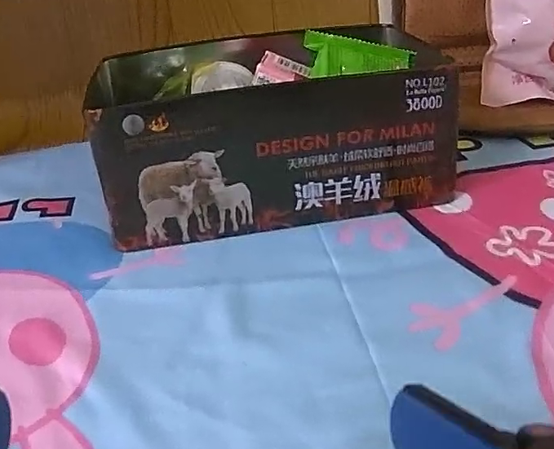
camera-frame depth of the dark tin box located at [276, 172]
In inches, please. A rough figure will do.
roughly 13 inches
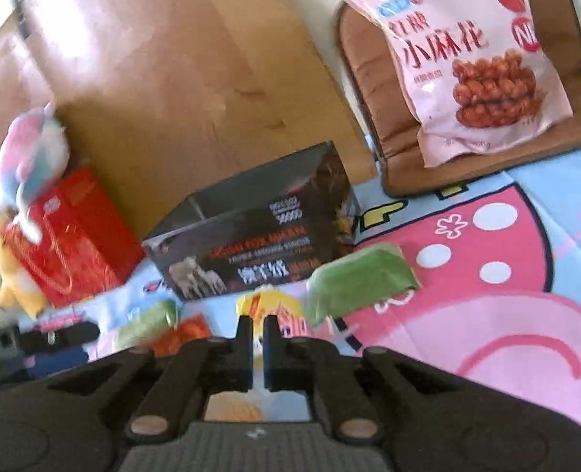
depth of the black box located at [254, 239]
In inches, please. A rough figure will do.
roughly 12 inches
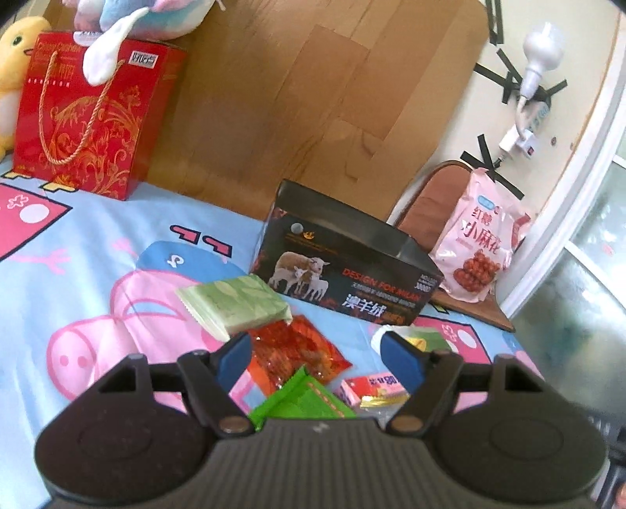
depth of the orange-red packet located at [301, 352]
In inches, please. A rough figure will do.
roughly 9 inches
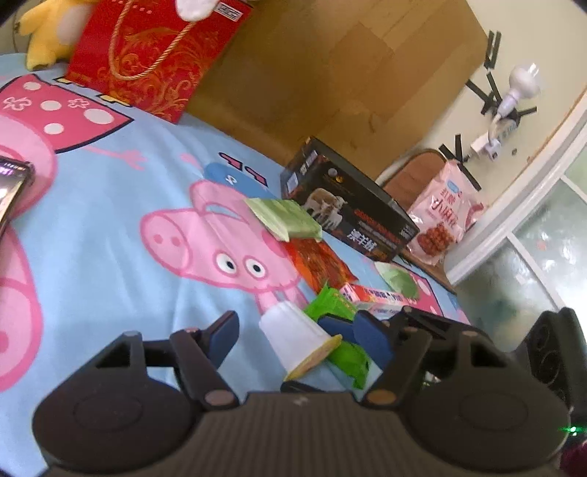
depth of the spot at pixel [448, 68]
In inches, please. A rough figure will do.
roughly 16 inches
